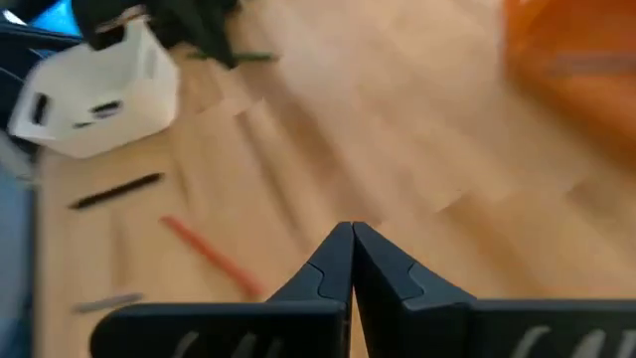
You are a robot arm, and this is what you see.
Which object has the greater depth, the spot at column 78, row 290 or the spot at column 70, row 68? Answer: the spot at column 70, row 68
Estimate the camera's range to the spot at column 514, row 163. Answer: 29.2 centimeters
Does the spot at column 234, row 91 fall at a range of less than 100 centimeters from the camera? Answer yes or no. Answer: yes
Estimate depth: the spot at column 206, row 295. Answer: 32.4 centimeters
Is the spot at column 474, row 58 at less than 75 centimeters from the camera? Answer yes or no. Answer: yes
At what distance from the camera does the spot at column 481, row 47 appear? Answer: 35.3 centimeters
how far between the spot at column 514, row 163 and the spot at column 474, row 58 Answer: 13.2 centimeters
